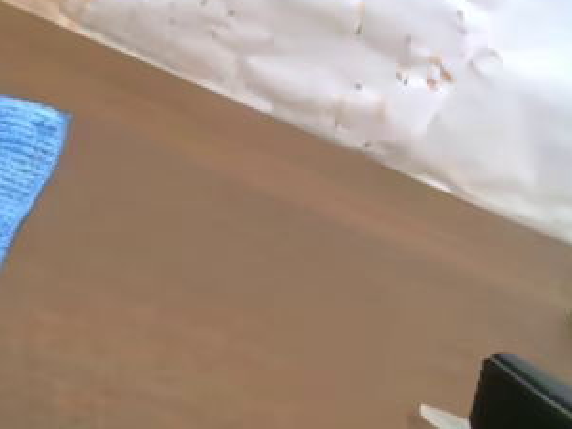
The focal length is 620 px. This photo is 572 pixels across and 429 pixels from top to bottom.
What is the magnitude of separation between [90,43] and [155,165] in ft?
0.609

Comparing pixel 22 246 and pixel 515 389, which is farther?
pixel 22 246

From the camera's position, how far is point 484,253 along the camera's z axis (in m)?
0.618

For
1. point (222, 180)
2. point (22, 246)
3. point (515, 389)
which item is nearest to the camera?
point (515, 389)

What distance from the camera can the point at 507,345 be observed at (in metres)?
0.508

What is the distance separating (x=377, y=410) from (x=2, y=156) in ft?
0.890

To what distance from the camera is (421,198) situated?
0.648m

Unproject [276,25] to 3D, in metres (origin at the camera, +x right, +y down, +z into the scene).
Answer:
(-0.010, -0.179, 0.586)

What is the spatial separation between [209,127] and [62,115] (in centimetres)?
14.9

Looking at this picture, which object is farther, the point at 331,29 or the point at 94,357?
the point at 331,29

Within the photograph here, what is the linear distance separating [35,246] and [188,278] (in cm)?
9.4

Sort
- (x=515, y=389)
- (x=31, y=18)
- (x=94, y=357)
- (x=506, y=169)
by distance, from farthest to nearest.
(x=506, y=169) > (x=31, y=18) > (x=94, y=357) > (x=515, y=389)

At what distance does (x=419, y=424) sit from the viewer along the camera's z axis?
38.8 cm

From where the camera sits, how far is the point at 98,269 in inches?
13.45

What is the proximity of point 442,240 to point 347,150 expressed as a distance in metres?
0.129

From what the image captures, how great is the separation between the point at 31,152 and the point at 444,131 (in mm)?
429

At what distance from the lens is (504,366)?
3.76 inches

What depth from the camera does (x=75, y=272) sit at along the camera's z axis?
0.331 m

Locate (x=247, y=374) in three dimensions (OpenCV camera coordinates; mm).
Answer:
(-22, 86, 345)

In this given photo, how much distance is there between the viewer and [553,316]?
586mm

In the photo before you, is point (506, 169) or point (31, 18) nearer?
point (31, 18)

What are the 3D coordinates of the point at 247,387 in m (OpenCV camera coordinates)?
(-0.022, 0.091, 0.338)

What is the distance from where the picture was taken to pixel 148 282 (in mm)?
357
